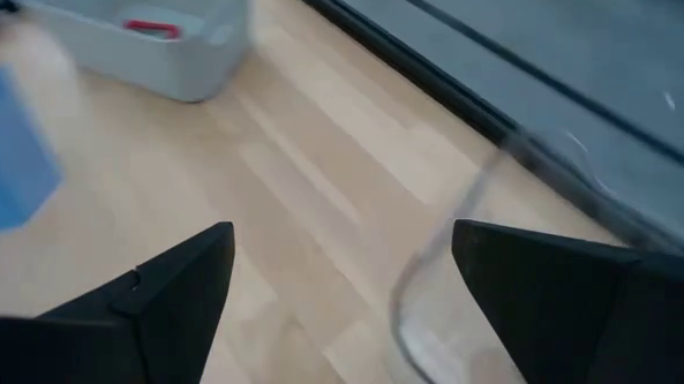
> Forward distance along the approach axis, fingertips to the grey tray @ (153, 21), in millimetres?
386
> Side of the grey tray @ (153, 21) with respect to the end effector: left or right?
left
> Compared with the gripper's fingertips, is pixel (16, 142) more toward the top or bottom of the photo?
top
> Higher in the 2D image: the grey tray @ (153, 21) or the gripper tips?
the grey tray @ (153, 21)
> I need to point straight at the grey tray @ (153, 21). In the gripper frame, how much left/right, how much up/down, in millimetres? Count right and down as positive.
-202, -71
